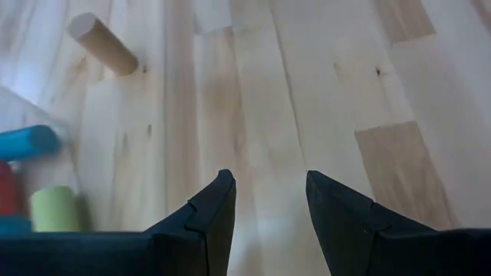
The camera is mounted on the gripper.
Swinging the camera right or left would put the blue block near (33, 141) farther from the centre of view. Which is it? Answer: right
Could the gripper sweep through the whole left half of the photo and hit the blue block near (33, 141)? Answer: yes
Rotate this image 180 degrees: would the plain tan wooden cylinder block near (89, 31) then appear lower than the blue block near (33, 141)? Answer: yes
